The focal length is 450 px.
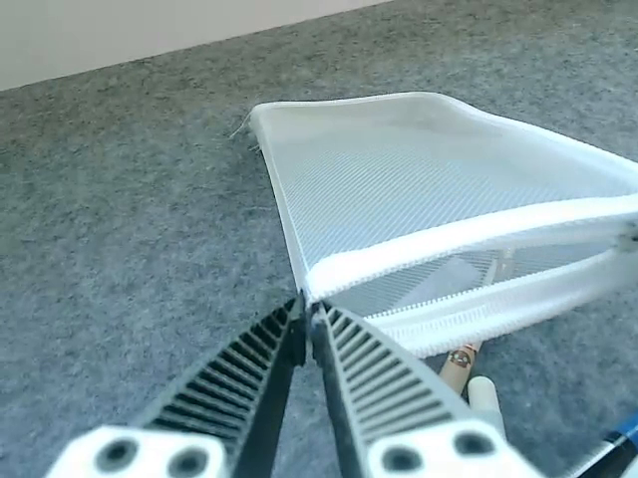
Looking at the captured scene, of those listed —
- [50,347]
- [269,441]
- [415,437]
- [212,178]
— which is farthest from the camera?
[212,178]

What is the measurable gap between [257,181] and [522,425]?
0.206 meters

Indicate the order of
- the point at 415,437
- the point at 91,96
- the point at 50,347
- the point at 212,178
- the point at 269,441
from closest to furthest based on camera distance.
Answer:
1. the point at 415,437
2. the point at 269,441
3. the point at 50,347
4. the point at 212,178
5. the point at 91,96

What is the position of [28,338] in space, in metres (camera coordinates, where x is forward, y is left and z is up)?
(0.231, 0.152, -0.055)

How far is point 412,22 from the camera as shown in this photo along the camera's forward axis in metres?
0.446

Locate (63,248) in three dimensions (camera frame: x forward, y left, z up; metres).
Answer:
(0.272, 0.158, -0.010)

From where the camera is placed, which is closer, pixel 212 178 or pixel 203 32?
pixel 212 178

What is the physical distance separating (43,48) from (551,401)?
45.5 cm

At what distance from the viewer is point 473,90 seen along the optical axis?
1.177 ft

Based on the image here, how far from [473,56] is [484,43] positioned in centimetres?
2.7

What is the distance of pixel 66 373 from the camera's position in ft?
0.708

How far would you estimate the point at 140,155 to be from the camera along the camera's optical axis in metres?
0.329

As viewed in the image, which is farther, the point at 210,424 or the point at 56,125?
the point at 56,125

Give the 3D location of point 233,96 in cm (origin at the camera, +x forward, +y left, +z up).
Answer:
(37.8, 7.7, 11.3)

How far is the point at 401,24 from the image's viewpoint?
446 mm

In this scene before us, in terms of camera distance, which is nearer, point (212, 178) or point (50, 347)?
point (50, 347)

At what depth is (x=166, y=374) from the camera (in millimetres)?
212

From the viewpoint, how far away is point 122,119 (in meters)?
0.364

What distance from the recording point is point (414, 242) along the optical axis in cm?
14.1

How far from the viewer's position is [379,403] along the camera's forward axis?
0.284ft

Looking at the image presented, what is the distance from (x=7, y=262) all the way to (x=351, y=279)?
23.8 centimetres

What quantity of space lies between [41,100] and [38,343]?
0.847ft

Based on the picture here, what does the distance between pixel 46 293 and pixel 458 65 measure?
34.8cm
